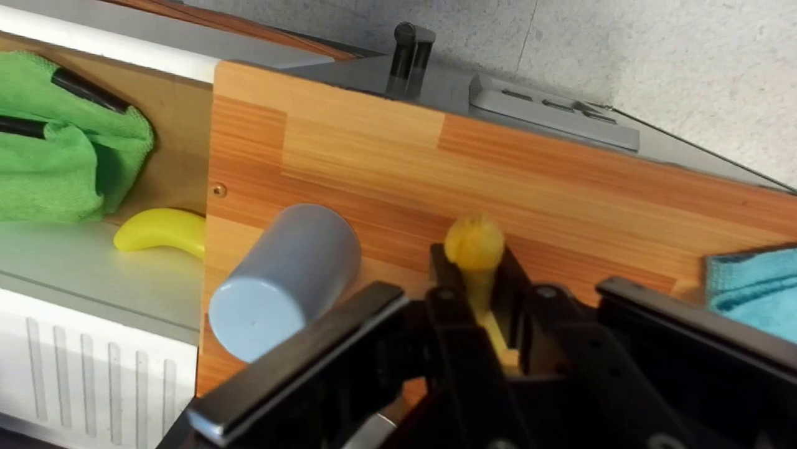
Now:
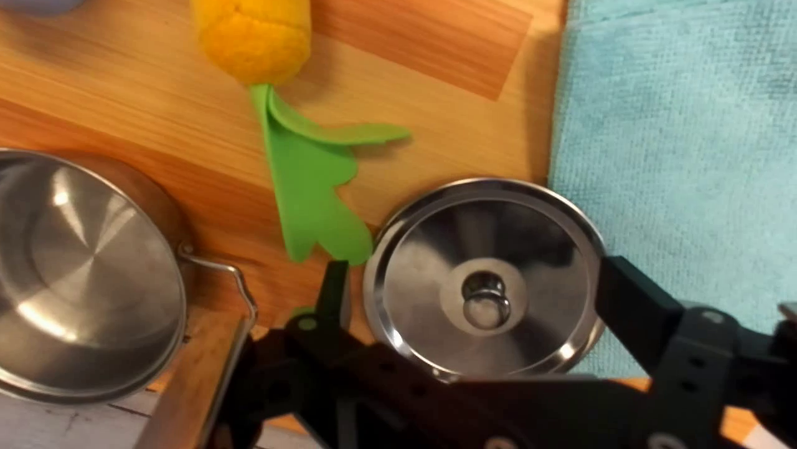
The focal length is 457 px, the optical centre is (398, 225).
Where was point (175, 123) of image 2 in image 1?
hidden
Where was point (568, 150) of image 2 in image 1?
hidden
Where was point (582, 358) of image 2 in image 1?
out of view
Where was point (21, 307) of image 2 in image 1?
out of view
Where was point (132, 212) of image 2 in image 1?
hidden
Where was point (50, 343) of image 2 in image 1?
out of view
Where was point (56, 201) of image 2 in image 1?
hidden
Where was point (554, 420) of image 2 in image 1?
on the gripper
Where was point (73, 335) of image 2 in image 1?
out of view
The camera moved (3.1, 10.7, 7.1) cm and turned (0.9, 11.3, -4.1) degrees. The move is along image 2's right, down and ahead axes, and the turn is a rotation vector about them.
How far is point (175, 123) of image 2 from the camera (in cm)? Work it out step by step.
Match in image 1: hidden, so can't triangulate
Depth ≈ 17.0 cm
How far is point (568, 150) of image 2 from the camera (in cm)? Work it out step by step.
Match in image 1: hidden, so can't triangulate
Depth ≈ 16.7 cm
